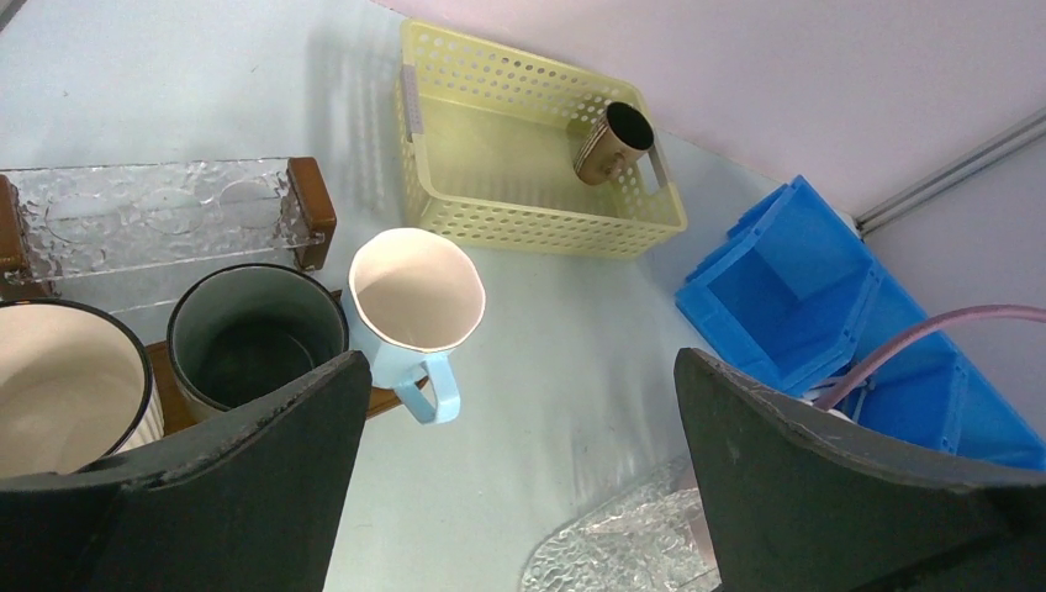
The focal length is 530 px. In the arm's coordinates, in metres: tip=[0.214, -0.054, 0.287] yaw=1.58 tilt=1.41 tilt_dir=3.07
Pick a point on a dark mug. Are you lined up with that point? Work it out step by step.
Dark mug: at (255, 327)
Spot straight below the gripper: (349, 505)
Offset right in the picture ≈ -0.085 m
Offset up in the picture ≈ 0.100 m
Picture right, in the arm's axes = (cos(yaw), sin(yaw)) = (cos(1.58), sin(1.58)) = (-0.009, 1.000)
Picture up, in the arm's axes = (-sin(yaw), cos(yaw)) = (-1.000, -0.009)
Move = offset right · picture right + offset up · picture up = -0.085 · (-0.009, 1.000) + 0.100 · (-1.000, -0.009) = (-0.099, -0.086) m
New position = tip + move = (0.214, -0.054) + (-0.099, -0.086) = (0.115, -0.140) m
Length of the move = √((-0.099)² + (-0.086)²) = 0.131 m
Lined up (within 0.02 m)? 0.131 ≥ 0.02, so no
